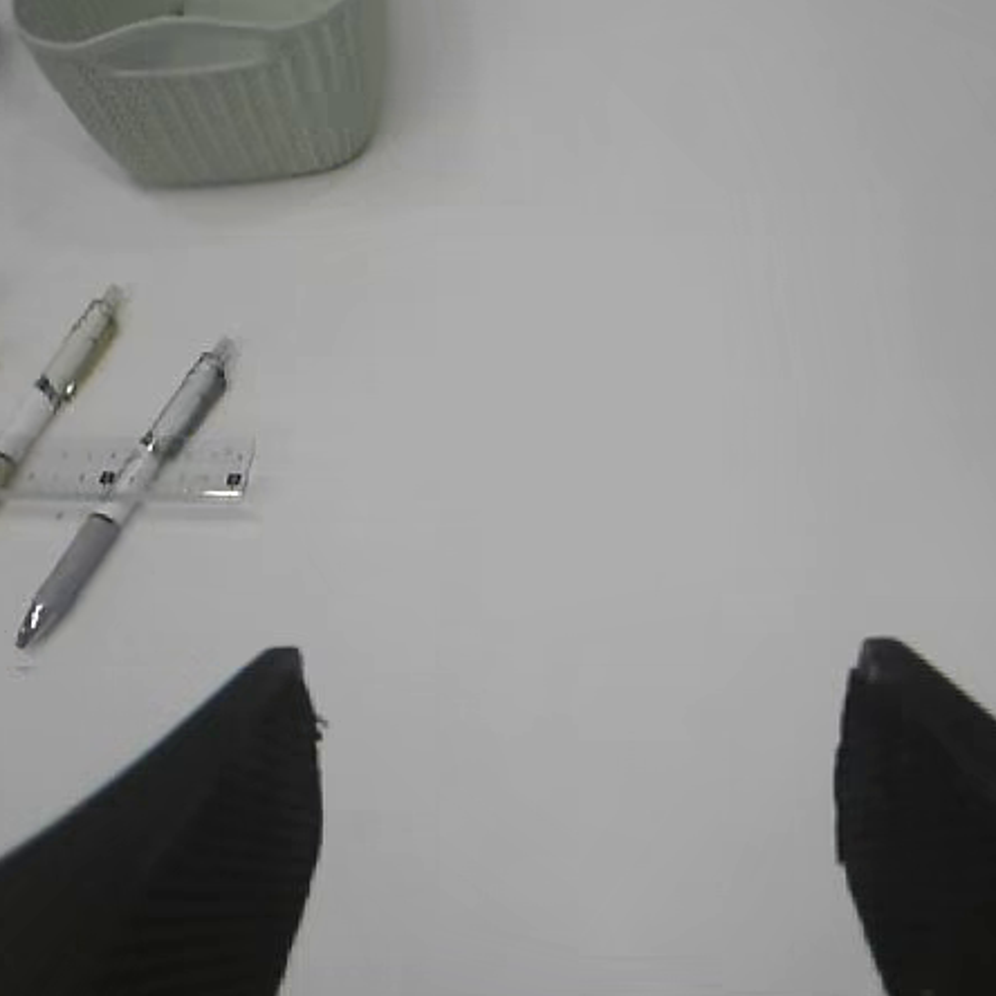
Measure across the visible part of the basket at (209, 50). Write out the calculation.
Actual span ≈ 14.4 cm
Opposite edges: (41, 68), (384, 68)
Span in the image = 384 − 41 = 343 px
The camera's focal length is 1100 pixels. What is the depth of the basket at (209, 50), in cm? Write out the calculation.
Distance from the camera = focal length × actual span / span in the image = 1100 × 14.4 / 343 = 46.2 cm
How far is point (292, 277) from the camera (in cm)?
50.2
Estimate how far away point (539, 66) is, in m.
0.576
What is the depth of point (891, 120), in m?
0.540
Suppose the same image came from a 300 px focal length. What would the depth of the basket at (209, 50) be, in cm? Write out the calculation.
Distance from the camera = focal length × actual span / span in the image = 300 × 14.4 / 343 = 12.6 cm
